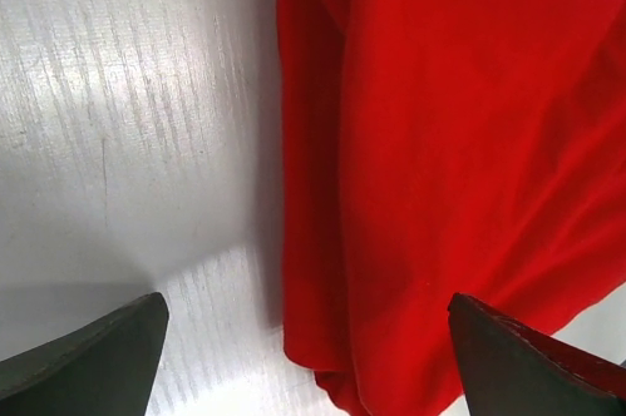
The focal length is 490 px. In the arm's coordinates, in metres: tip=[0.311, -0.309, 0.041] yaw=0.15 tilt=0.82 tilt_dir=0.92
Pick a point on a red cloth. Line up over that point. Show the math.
Red cloth: at (492, 145)
Where the gripper would land: (274, 286)
Gap right in the picture: about 0.063 m
Gap up in the picture: about 0.044 m
Picture right, in the arm's axes = (cos(yaw), sin(yaw)) = (cos(0.15), sin(0.15)) = (0.989, 0.149)
Picture up, in the arm's axes = (-sin(yaw), cos(yaw)) = (-0.149, 0.989)
Move = gap right * picture right + gap up * picture up = 0.063 * (0.989, 0.149) + 0.044 * (-0.149, 0.989) = (0.056, 0.053) m
New position = tip + move = (0.311, -0.309) + (0.056, 0.053) = (0.367, -0.256) m
Distance to move = sqrt(0.056^2 + 0.053^2) = 0.077 m
Lined up before moving (within 0.02 m)? 0.077 >= 0.02, so no
